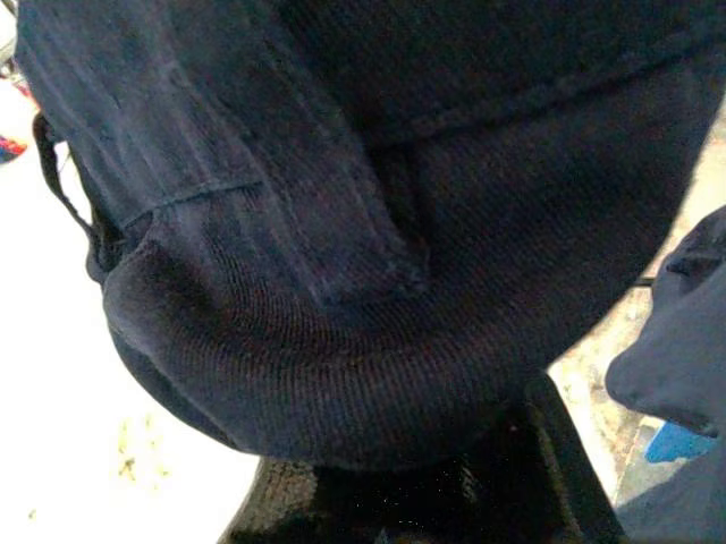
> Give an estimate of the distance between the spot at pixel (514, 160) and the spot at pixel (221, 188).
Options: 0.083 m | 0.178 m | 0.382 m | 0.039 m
0.039 m
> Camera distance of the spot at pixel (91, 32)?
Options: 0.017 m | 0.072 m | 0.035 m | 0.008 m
0.072 m
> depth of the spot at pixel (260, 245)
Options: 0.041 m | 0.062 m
0.062 m
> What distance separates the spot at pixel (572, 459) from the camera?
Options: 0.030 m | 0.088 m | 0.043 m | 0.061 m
0.061 m
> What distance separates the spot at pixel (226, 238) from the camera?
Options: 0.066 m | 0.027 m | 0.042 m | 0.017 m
0.066 m
